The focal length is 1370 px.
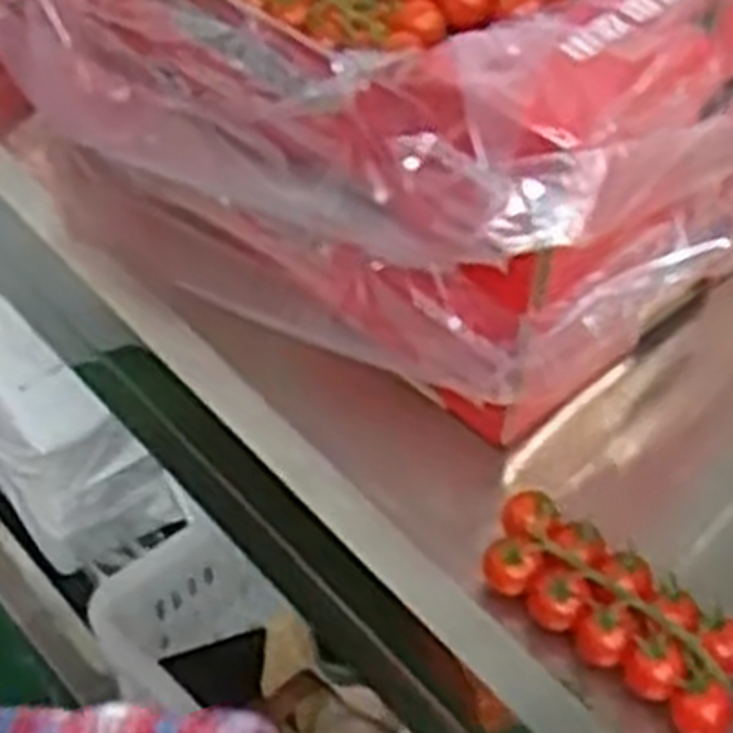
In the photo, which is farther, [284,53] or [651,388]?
[651,388]

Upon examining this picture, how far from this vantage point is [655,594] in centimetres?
62.5

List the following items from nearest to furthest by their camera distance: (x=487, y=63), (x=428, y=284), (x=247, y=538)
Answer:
1. (x=487, y=63)
2. (x=428, y=284)
3. (x=247, y=538)

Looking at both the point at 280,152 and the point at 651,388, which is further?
the point at 651,388

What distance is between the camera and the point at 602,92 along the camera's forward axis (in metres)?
0.59

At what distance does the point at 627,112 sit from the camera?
588 mm

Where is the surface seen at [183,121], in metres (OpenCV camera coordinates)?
(-0.100, -0.134, 0.766)

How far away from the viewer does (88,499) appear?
1327 millimetres

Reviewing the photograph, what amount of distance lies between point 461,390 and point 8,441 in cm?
71.2

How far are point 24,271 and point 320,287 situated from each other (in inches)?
8.47

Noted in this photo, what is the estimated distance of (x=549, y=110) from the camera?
58.6cm

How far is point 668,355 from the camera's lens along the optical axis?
2.726ft

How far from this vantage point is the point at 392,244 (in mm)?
686

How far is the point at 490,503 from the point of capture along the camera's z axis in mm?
726

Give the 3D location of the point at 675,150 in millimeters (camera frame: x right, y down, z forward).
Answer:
(138, -96, 610)

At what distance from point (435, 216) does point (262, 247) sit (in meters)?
0.14

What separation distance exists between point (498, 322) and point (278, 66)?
0.585 ft

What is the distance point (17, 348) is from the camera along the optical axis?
124.0 cm

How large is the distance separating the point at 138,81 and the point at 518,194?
0.27m

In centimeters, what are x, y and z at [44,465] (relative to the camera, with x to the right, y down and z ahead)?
(-30.0, 9.3, 129.6)

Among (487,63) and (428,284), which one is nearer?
(487,63)

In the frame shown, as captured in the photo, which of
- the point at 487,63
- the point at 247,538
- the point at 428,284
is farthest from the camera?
the point at 247,538

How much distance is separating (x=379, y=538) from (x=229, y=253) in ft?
0.68
